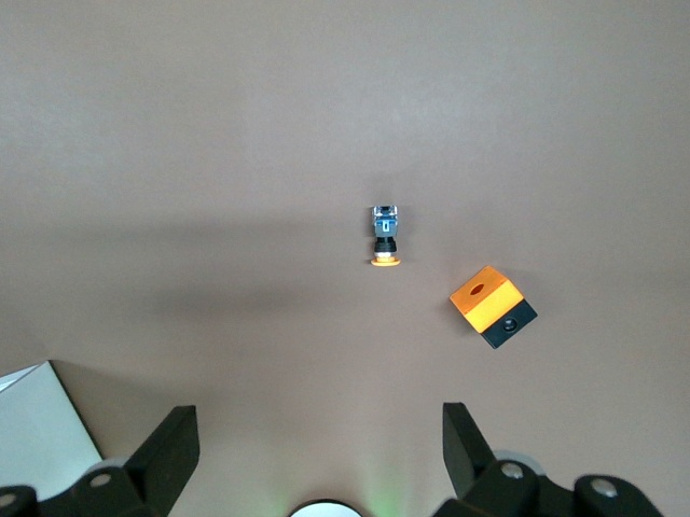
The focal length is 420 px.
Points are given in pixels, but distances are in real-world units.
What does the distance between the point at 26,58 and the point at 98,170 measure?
151 millimetres

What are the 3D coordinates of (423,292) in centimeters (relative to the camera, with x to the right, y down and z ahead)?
(10.7, 4.6, 59.2)

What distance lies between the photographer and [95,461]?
618mm

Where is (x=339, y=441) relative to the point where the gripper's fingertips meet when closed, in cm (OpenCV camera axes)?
(-0.2, 22.2, 48.4)

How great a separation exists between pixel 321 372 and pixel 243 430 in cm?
15.7

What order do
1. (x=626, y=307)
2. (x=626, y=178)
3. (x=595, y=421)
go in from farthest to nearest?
(x=595, y=421), (x=626, y=307), (x=626, y=178)

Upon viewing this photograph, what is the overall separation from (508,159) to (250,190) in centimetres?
34.4

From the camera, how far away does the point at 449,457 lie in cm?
13.9

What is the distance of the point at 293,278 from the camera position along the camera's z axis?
583 mm

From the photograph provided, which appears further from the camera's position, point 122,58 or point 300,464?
point 300,464

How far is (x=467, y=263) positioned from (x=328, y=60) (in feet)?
1.063

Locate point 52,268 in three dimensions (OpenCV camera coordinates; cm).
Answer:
(-40.8, 1.2, 57.1)

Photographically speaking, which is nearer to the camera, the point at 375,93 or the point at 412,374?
the point at 375,93

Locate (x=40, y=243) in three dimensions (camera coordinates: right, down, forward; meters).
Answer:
(-0.418, -0.022, 0.563)

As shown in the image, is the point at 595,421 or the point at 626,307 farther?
the point at 595,421

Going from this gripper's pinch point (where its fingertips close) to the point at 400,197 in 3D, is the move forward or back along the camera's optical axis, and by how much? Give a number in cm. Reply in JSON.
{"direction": "forward", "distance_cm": 39.7}

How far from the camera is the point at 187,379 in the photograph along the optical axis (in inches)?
24.20

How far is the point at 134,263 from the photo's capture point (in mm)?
572

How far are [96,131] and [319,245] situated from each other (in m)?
0.321

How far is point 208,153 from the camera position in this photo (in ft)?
1.774

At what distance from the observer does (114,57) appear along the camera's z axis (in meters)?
0.510

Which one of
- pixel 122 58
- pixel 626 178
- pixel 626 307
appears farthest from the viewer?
pixel 626 307

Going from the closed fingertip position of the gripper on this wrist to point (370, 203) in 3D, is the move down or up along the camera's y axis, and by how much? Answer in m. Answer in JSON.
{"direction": "up", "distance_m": 0.137}

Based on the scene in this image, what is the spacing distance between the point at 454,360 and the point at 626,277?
0.273 metres

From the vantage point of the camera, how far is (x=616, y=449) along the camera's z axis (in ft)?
2.177

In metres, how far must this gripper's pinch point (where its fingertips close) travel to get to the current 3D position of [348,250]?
0.419

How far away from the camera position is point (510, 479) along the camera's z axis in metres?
0.100
